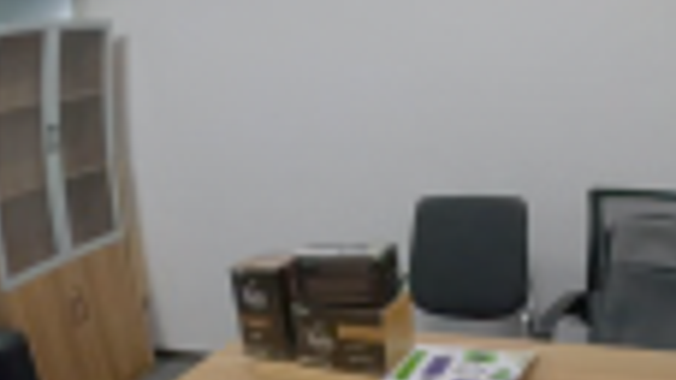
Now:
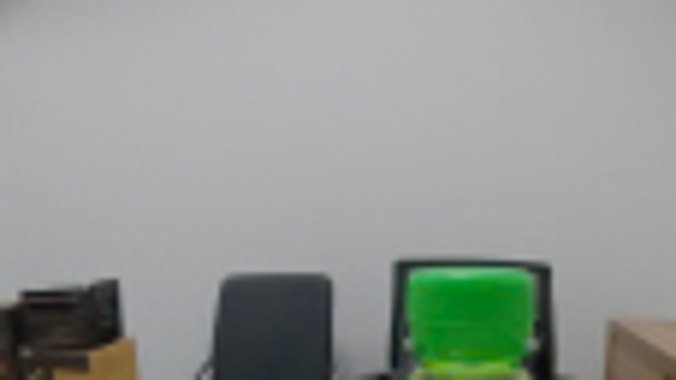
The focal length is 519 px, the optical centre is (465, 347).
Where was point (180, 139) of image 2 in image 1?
[358, 68]
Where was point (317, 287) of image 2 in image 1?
[513, 209]
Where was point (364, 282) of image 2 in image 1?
[552, 202]
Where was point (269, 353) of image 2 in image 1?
[468, 270]
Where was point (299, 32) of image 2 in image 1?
out of view
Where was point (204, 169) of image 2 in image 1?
[387, 96]
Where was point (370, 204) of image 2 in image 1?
[556, 131]
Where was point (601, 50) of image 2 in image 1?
out of view
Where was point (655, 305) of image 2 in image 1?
out of view
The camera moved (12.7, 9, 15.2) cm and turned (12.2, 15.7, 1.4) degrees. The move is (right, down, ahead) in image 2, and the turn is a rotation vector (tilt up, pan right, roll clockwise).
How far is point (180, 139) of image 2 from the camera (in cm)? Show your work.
In image 1: (358, 68)
Lens distortion: too large to triangulate
Depth ≈ 147.4 cm
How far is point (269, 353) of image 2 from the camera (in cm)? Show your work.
In image 1: (468, 270)
Lens distortion: too large to triangulate
Depth ≈ 139.3 cm
